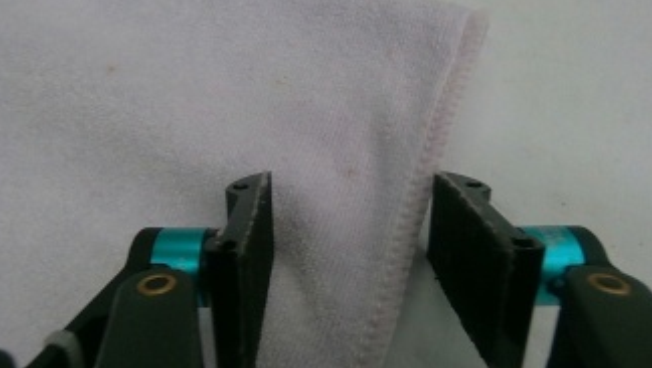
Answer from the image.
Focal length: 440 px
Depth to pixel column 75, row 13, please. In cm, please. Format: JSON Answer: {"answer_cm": 14.7}
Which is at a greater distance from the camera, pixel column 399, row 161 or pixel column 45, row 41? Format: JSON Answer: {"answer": "pixel column 45, row 41"}
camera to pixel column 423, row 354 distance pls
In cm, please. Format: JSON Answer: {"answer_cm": 9.9}
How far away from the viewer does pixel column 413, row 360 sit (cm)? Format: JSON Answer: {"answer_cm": 9.9}
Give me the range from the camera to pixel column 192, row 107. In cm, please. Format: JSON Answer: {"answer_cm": 12.9}
